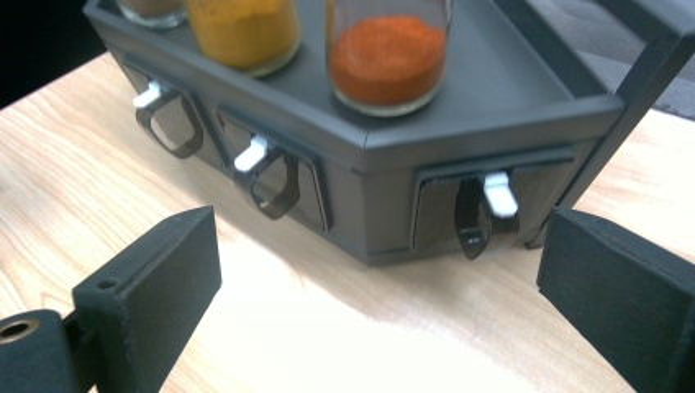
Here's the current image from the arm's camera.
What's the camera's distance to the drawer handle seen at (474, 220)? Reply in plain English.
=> 202 mm.
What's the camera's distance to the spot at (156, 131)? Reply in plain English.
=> 273 mm.
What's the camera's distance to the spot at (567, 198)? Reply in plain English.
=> 214 mm.
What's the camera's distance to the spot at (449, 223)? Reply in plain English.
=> 216 mm.
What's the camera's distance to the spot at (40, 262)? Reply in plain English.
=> 291 mm.
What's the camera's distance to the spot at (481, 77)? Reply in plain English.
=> 205 mm.
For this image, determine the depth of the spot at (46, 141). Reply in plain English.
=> The depth is 381 mm.
